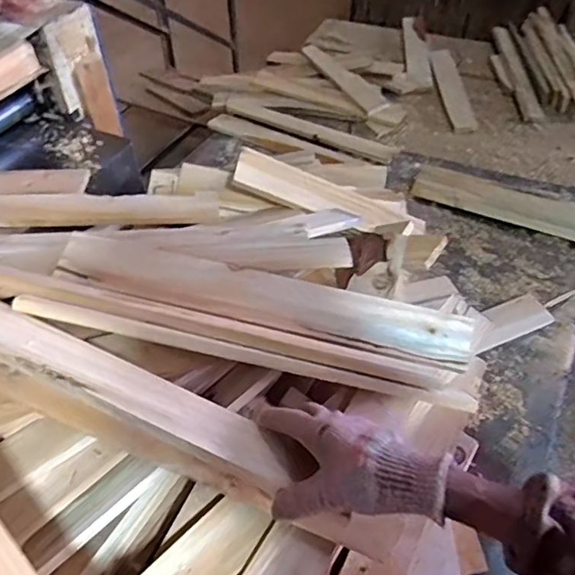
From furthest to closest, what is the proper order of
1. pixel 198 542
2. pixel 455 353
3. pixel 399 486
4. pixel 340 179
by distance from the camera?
pixel 340 179
pixel 455 353
pixel 198 542
pixel 399 486

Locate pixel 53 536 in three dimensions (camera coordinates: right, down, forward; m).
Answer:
(-0.262, 0.278, 0.544)

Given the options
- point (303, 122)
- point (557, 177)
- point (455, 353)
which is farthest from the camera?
point (303, 122)

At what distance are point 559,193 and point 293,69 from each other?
79.0 cm

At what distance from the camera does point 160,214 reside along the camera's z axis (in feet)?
2.819

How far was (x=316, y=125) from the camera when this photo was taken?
147.5 cm

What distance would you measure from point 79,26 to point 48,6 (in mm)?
66

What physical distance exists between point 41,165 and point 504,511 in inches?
35.98

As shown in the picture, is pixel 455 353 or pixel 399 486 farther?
pixel 455 353

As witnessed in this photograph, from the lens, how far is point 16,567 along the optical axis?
0.363 metres

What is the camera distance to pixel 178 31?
2479mm

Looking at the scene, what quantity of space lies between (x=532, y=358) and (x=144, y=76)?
2372 mm

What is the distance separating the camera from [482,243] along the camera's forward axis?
117.6 centimetres

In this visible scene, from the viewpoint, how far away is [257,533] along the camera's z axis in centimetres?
55.6

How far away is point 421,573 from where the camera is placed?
641 millimetres

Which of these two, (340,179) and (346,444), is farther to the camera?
(340,179)

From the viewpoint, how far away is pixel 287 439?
0.494 meters

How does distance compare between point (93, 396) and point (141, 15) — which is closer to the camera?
point (93, 396)

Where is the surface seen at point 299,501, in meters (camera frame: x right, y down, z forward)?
(0.009, 0.181, 0.433)

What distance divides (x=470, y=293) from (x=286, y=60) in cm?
98.5

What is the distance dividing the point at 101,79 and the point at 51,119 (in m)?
0.131

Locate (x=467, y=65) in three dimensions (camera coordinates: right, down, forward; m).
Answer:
(0.515, -0.639, 1.654)

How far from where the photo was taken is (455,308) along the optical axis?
0.731 meters
